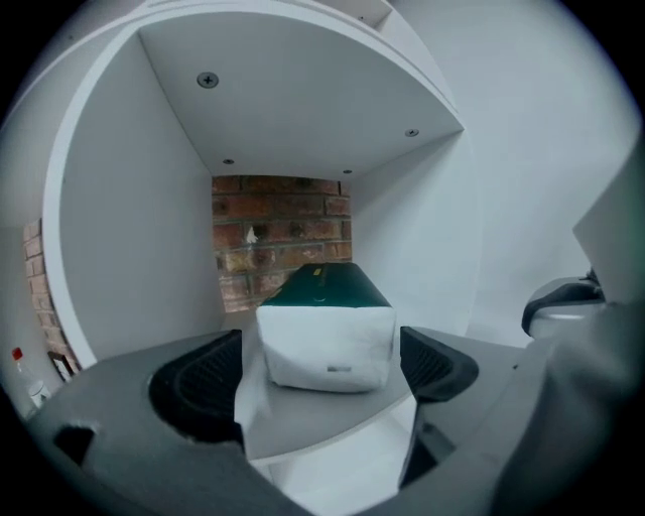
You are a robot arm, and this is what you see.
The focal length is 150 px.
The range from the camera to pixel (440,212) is 14.2cm.
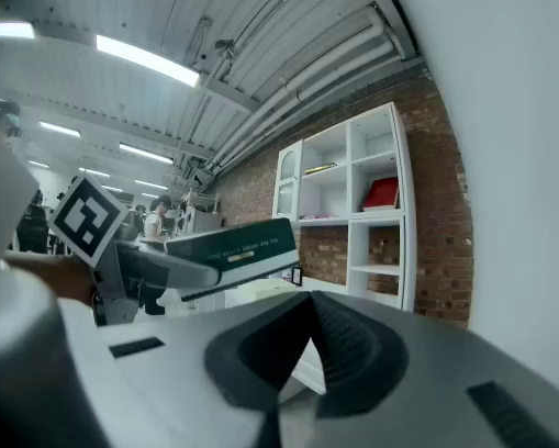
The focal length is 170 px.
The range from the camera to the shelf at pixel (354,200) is 83.2cm.
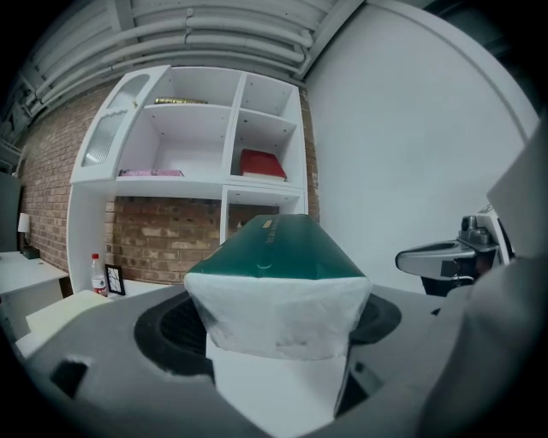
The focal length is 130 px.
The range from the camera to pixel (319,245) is 9.4cm.
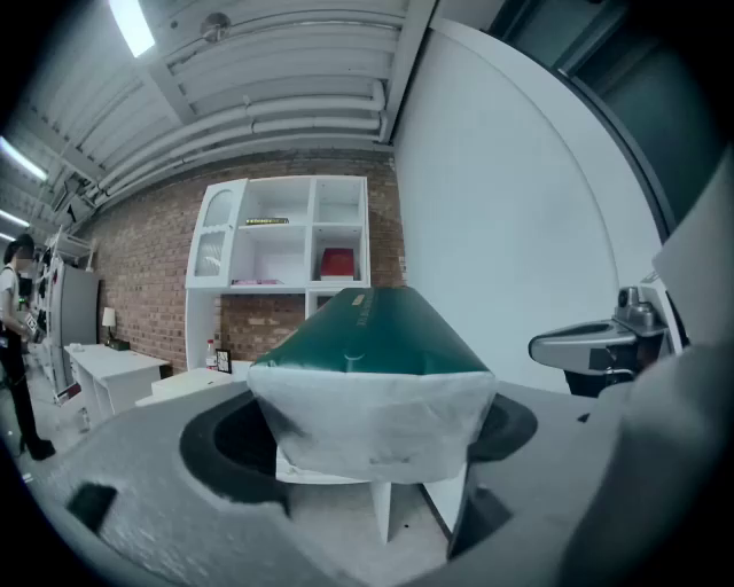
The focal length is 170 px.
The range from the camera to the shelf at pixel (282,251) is 102.4cm.
